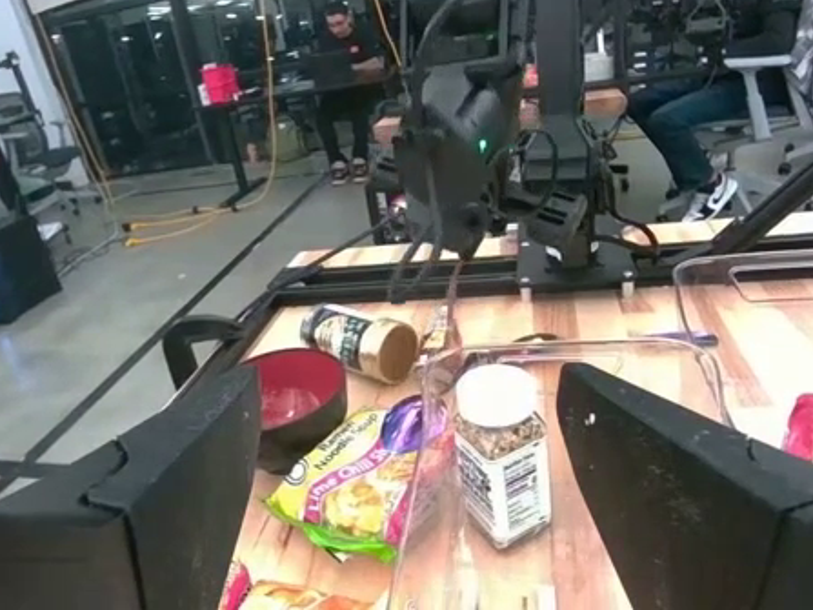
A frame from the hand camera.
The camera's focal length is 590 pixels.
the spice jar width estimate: 0.054 m
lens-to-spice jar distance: 0.335 m
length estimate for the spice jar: 0.112 m
